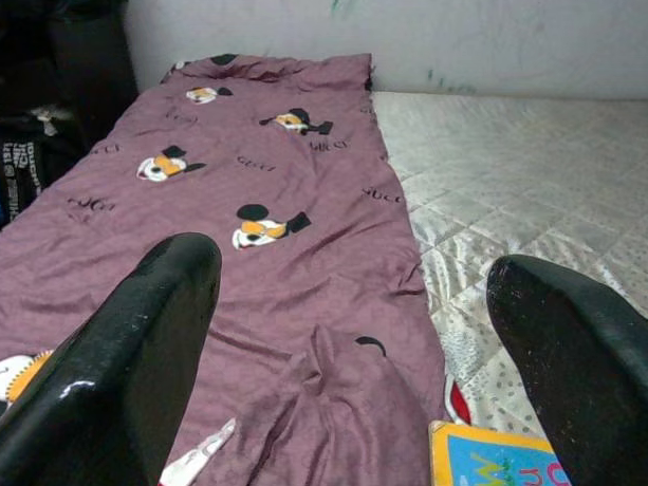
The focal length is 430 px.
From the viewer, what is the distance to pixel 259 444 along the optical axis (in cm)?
35.6

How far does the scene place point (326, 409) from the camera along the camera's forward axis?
1.368 feet

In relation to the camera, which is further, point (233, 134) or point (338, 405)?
point (233, 134)

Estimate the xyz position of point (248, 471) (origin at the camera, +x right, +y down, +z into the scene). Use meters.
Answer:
(-0.059, 0.179, 0.338)

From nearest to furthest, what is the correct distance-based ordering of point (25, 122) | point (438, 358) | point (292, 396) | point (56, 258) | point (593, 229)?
point (292, 396) < point (438, 358) < point (56, 258) < point (593, 229) < point (25, 122)

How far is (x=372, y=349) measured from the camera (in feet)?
1.681

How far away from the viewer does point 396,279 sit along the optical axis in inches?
24.16

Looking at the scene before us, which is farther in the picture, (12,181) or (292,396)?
(12,181)

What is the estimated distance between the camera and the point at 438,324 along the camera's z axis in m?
0.582

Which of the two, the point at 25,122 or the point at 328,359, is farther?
the point at 25,122

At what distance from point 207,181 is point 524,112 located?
3.250ft

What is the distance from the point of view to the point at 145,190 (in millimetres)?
822

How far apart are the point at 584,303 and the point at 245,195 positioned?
77.5 cm

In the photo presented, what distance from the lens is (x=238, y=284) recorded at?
1.980 feet

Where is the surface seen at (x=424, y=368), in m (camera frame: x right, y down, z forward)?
(0.113, 0.142, 0.486)

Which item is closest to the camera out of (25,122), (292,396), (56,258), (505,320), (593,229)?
(505,320)

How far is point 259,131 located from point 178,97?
0.327 meters

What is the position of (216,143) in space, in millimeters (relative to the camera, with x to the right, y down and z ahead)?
(-250, -231, 995)

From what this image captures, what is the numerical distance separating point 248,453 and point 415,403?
0.597 feet

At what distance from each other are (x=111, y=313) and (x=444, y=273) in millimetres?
641

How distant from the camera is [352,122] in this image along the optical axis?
3.651 ft

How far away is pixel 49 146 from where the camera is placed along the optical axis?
121.7 centimetres

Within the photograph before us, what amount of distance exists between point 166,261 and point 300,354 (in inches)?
15.64
